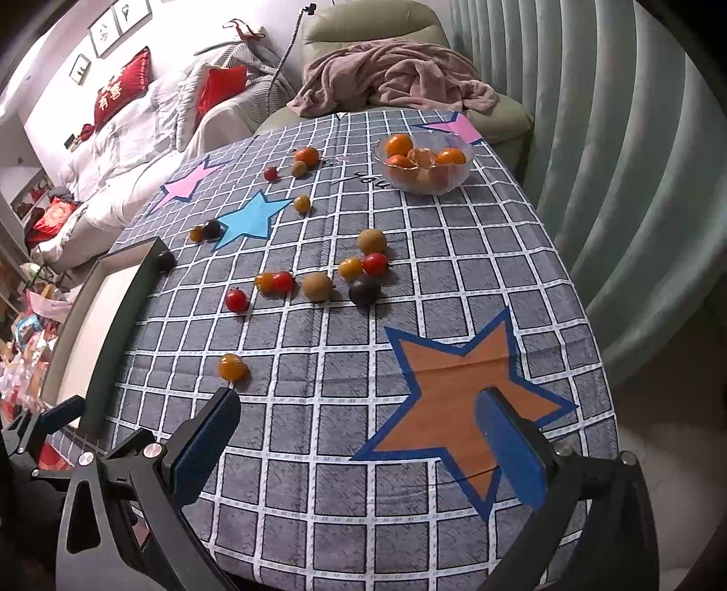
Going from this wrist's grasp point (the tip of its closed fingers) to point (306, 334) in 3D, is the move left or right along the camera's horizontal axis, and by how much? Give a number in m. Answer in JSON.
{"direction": "left", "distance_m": 0.042}

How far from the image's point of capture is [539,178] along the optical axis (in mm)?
719

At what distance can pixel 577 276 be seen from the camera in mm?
595

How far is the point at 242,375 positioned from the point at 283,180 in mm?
312

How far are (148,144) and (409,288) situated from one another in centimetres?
205.2

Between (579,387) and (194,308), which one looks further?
(194,308)

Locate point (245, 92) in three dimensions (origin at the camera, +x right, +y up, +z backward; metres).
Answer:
(-0.515, 1.009, -0.918)

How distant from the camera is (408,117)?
18.96 inches

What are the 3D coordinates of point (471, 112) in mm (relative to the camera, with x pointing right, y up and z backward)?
(363, 624, -664)

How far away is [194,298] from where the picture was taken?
27.9 centimetres

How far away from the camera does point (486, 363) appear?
0.19m

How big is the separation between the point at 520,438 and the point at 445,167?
276mm

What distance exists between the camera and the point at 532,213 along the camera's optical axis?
0.872ft

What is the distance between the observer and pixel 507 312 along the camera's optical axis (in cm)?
20.9

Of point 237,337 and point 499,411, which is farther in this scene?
point 237,337

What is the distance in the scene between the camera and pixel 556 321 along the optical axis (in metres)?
0.19

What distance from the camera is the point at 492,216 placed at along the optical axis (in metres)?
0.28

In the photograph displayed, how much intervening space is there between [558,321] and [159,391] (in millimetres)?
372

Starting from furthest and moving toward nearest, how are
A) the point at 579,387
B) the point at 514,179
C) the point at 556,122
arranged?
the point at 556,122 → the point at 514,179 → the point at 579,387

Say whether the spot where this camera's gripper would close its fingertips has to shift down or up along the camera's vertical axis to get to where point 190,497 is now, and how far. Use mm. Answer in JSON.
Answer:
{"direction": "down", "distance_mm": 21}

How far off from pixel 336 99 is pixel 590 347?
39.18 inches

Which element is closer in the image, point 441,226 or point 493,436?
point 493,436

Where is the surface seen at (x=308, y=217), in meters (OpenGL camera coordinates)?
(-0.058, 0.113, -0.321)

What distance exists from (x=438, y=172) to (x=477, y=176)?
9.9 cm

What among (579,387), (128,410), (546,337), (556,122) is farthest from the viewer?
(556,122)

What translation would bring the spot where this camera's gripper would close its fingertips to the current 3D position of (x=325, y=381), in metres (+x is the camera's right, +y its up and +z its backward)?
(-0.025, -0.015, -0.073)

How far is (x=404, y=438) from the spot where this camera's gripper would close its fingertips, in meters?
0.07
